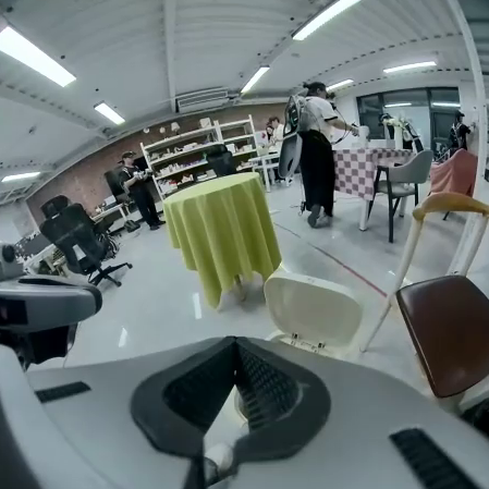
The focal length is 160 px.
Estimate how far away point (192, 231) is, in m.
0.800
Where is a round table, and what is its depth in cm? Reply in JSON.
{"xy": [219, 231], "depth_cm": 78.7}
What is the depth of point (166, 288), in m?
1.401
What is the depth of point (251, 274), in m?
0.901
